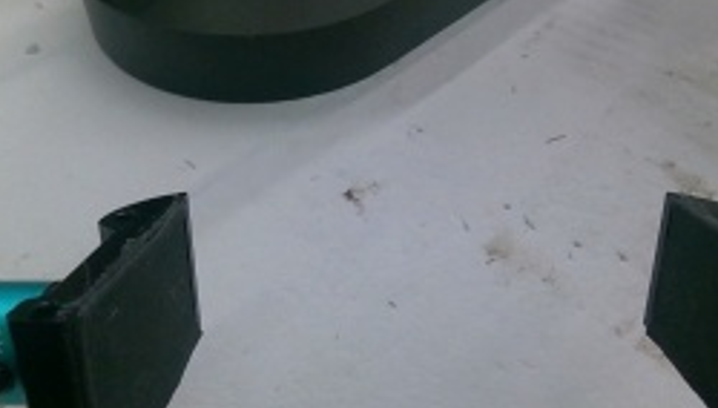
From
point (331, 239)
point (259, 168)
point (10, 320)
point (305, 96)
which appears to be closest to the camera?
point (10, 320)

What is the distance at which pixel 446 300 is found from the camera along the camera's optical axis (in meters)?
0.183

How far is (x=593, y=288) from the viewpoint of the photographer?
0.187 metres

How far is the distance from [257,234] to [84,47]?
0.425 feet

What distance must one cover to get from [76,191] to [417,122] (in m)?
0.123

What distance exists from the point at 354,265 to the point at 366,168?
0.042 metres

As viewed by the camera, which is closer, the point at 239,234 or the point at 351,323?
the point at 351,323

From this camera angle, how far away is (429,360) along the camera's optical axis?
170 mm

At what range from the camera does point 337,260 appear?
0.192m

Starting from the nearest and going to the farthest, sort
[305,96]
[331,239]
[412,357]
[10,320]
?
[10,320]
[412,357]
[331,239]
[305,96]

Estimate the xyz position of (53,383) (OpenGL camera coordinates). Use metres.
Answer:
(-0.035, -0.020, -0.070)

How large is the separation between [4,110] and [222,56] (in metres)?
0.088

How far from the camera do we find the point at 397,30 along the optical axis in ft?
0.821

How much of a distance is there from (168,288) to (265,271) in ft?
0.313

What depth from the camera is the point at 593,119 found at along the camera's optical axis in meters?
0.240

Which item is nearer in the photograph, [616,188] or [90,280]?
[90,280]

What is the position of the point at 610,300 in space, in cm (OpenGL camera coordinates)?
(7.5, -2.9, -18.4)

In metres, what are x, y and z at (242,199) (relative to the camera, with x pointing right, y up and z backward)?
(-0.039, 0.001, -0.208)

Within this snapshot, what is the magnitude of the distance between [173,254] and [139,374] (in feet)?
0.067

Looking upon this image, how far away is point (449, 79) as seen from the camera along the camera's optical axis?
0.254 metres

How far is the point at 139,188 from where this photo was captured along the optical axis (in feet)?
0.692

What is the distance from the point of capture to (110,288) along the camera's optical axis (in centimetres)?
7.6
